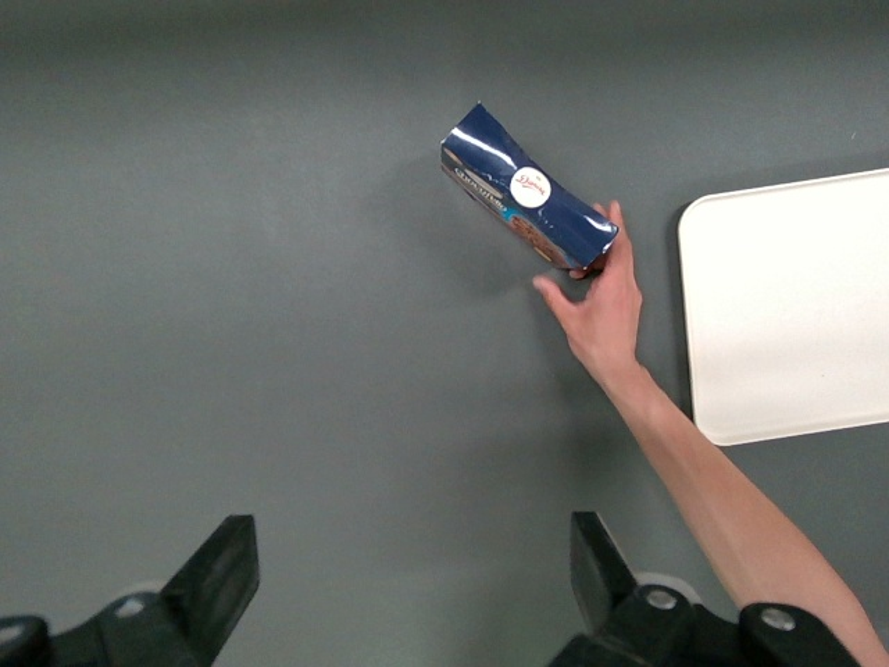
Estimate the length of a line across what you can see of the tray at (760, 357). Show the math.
Real size ≈ 25.2 cm
Edge pixels: (782, 185), (802, 433)
Size in the image = sqrt((802 - 782)^2 + (433 - 185)^2) = 249 px
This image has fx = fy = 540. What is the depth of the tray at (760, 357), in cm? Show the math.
Distance = focal length * real size / size in the image = 540 * 25.2 / 249 = 54.7 cm
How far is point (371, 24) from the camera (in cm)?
49.1
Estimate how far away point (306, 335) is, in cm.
53.5
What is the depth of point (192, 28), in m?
0.488
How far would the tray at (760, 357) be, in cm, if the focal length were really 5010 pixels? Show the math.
Distance = focal length * real size / size in the image = 5010 * 25.2 / 249 = 507.0 cm
